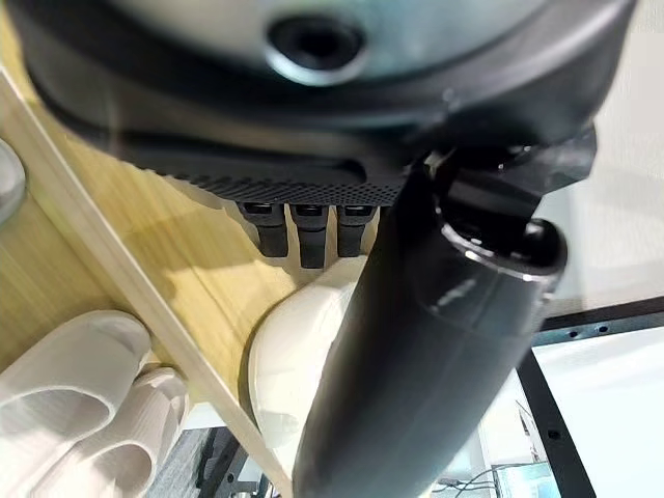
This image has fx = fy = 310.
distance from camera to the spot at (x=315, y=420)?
The spot at (x=315, y=420) sits about 88 millimetres away.
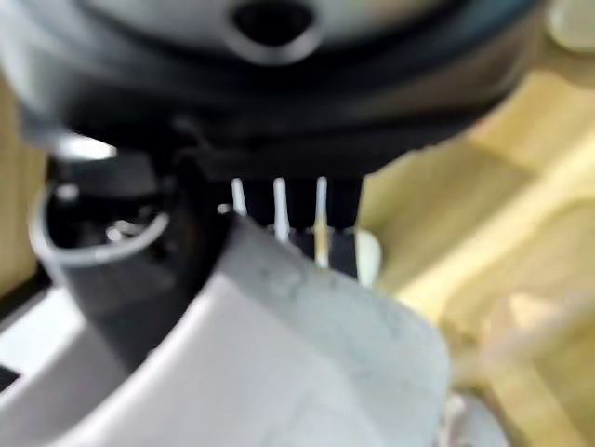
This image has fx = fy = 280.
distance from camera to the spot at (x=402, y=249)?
The spot at (x=402, y=249) sits about 329 millimetres away.
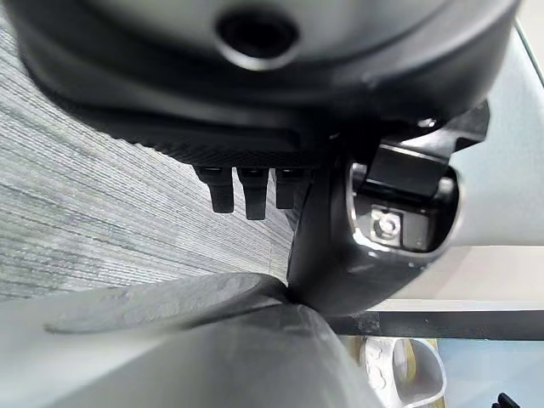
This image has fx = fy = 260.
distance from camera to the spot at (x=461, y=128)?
The spot at (x=461, y=128) sits about 58 millimetres away.
